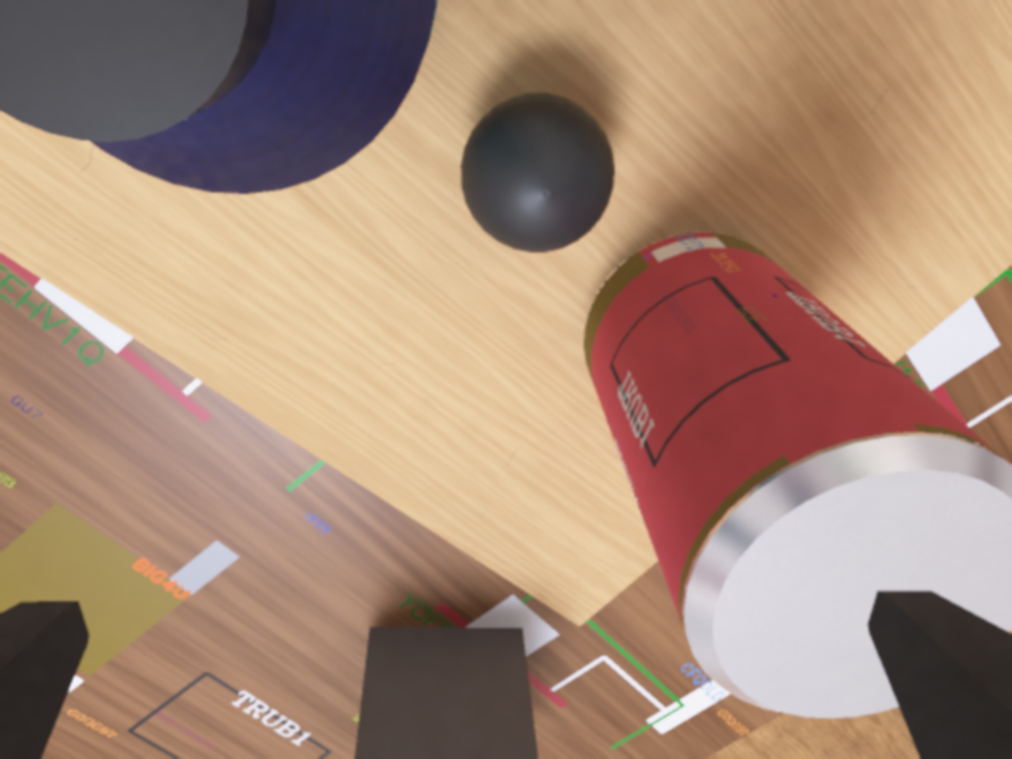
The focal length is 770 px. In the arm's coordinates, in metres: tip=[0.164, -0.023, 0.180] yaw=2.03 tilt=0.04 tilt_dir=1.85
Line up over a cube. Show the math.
Cube: pixel (446, 694)
Where the gripper would land: (461, 258)
Offset right in the picture ~ -0.007 m
Offset up in the picture ~ -0.148 m
Picture right, in the arm's axes = (cos(yaw), sin(yaw)) = (cos(2.03), sin(2.03)) = (-0.443, 0.896)
Picture up, in the arm's axes = (-sin(yaw), cos(yaw)) = (-0.896, -0.443)
Move = offset right * picture right + offset up * picture up = -0.007 * (-0.443, 0.896) + (-0.148) * (-0.896, -0.443) = (0.136, 0.059) m
New position = tip + move = (0.164, -0.023) + (0.136, 0.059) = (0.300, 0.036) m
Length of the move = sqrt(0.136**2 + 0.059**2) = 0.148 m
Already lined up (within 0.02 m)? 0.148 >= 0.02, so no
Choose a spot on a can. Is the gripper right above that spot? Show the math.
Can: pixel (786, 473)
Where the gripper would land: (461, 258)
Offset right in the picture ~ 0.051 m
Offset up in the picture ~ 0.002 m
Picture right, in the arm's axes = (cos(yaw), sin(yaw)) = (cos(2.03), sin(2.03)) = (-0.443, 0.896)
Picture up, in the arm's axes = (-sin(yaw), cos(yaw)) = (-0.896, -0.443)
Move = offset right * picture right + offset up * picture up = 0.051 * (-0.443, 0.896) + 0.002 * (-0.896, -0.443) = (-0.024, 0.045) m
New position = tip + move = (0.164, -0.023) + (-0.024, 0.045) = (0.140, 0.022) m
Length of the move = sqrt((-0.024)**2 + 0.045**2) = 0.051 m
Lined up (within 0.02 m)? 0.051 >= 0.02, so no
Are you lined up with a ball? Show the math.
Ball: pixel (538, 173)
Where the gripper would land: (461, 258)
Offset right in the picture ~ 0.018 m
Offset up in the picture ~ 0.034 m
Picture right, in the arm's axes = (cos(yaw), sin(yaw)) = (cos(2.03), sin(2.03)) = (-0.443, 0.896)
Picture up, in the arm's axes = (-sin(yaw), cos(yaw)) = (-0.896, -0.443)
Move = offset right * picture right + offset up * picture up = 0.018 * (-0.443, 0.896) + 0.034 * (-0.896, -0.443) = (-0.038, 0.001) m
New position = tip + move = (0.164, -0.023) + (-0.038, 0.001) = (0.126, -0.022) m
Length of the move = sqrt((-0.038)**2 + 0.001**2) = 0.038 m
Lined up (within 0.02 m)? 0.038 >= 0.02, so no
